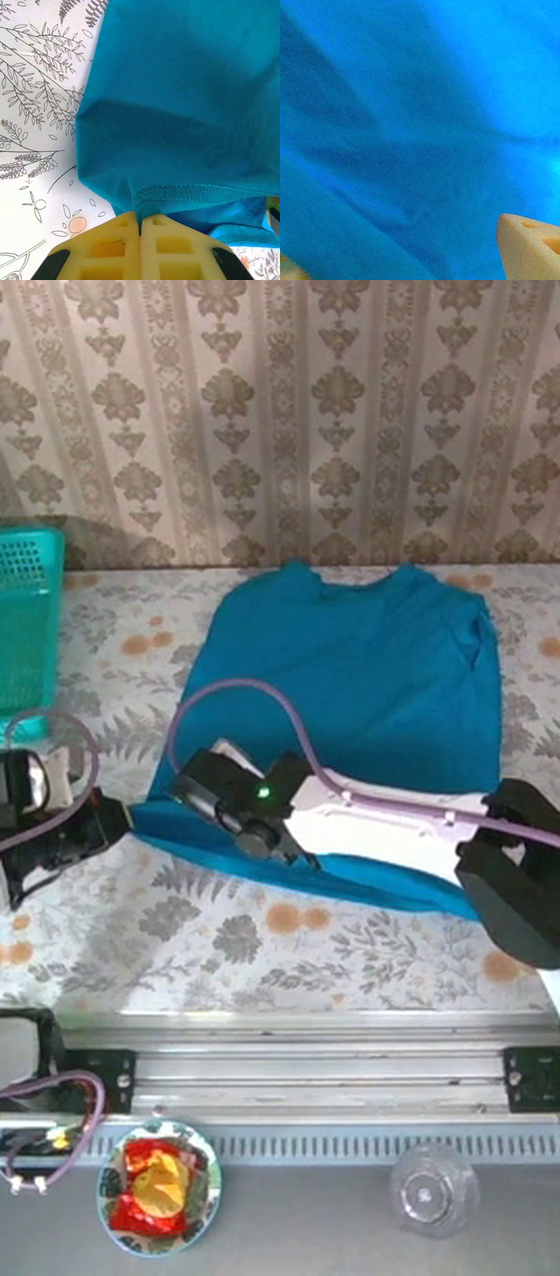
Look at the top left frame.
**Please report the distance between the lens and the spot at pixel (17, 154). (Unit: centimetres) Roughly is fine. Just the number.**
14

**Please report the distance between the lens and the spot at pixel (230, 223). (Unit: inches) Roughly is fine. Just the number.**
10

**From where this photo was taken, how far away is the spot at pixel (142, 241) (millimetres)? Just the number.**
67

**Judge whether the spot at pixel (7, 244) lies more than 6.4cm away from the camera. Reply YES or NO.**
YES.

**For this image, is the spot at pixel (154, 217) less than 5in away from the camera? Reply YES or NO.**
YES.

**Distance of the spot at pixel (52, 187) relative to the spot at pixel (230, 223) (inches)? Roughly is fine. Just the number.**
8

